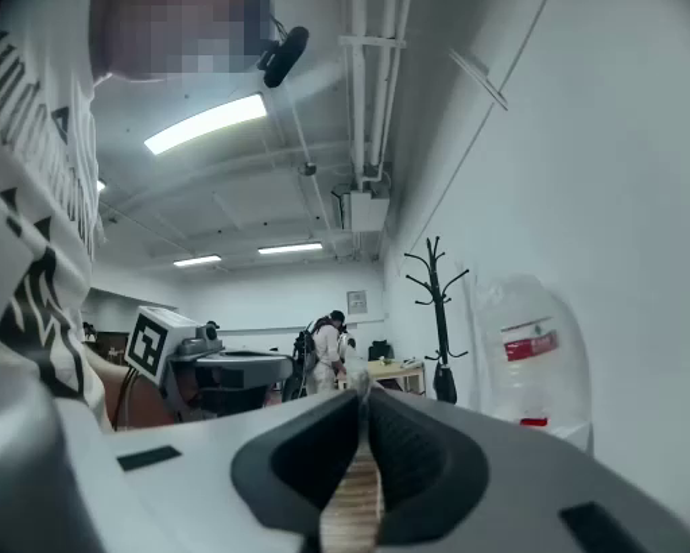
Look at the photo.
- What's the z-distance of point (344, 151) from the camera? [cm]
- 243.3 centimeters
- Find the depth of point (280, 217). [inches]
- 151.0 inches
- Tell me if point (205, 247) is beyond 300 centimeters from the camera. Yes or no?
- Yes
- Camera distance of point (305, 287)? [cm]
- 519.5 centimeters
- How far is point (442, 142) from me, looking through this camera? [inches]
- 48.9 inches
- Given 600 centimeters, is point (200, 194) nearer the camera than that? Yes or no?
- Yes
